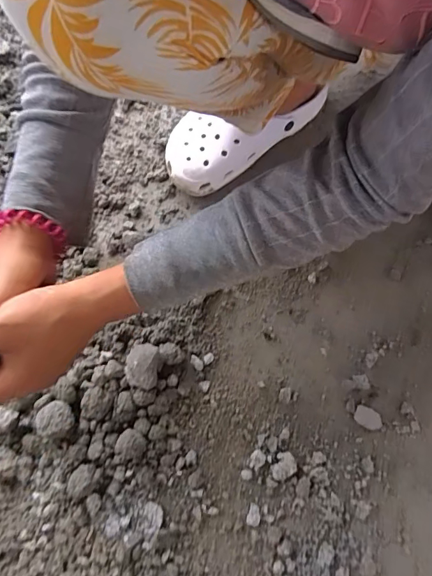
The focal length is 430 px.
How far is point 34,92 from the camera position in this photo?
1.128ft

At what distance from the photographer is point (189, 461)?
0.472 m

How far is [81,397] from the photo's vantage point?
0.472 meters

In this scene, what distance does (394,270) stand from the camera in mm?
500

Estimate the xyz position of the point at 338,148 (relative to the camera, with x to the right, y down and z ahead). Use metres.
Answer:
(0.083, -0.095, 0.279)

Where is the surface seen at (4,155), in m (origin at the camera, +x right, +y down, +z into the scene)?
(-0.272, -0.172, 0.549)

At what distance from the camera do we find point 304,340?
49.4cm

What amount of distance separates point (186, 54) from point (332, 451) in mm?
406

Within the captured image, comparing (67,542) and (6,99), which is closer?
(67,542)

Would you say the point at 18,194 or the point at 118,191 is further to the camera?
the point at 118,191

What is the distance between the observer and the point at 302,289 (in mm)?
506

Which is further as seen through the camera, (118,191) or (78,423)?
(118,191)

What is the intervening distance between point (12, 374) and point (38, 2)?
0.734 feet

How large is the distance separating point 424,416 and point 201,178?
36.6 centimetres

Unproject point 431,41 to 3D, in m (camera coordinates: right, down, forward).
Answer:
(0.108, -0.123, 0.198)

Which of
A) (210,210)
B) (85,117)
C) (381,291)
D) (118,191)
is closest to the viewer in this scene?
(210,210)

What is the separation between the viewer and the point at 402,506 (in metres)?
0.447

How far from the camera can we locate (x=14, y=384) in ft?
0.979

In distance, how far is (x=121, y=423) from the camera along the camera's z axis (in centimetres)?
47.6

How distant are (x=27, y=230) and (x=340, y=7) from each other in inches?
10.34

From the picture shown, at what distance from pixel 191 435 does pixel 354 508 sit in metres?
0.179

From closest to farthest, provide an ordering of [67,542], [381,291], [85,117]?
[85,117], [67,542], [381,291]

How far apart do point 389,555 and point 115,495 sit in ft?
0.907
